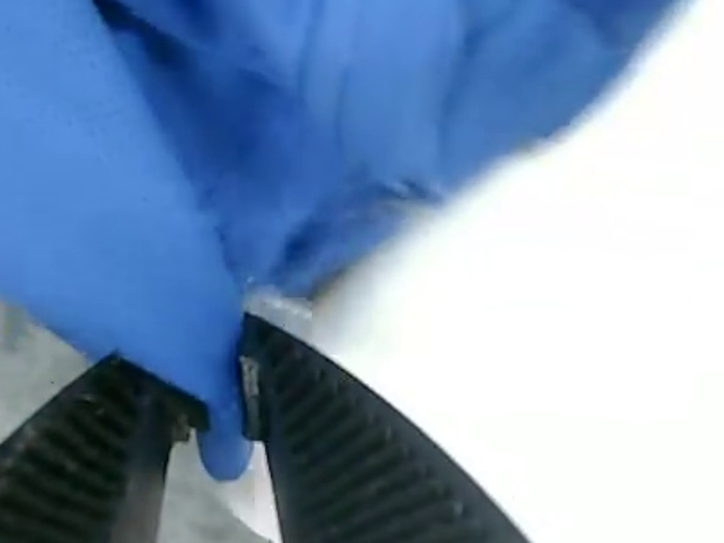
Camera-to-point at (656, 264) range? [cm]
17.5 cm.

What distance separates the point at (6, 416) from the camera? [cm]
15.6 cm.

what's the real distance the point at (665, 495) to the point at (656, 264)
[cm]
5.4 cm.

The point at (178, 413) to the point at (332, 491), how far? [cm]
3.2 cm.

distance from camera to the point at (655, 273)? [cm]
17.5 cm.

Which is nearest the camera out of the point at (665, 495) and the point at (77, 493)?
The point at (77, 493).

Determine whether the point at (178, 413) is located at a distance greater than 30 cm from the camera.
No.

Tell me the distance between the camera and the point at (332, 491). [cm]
9.8 cm.

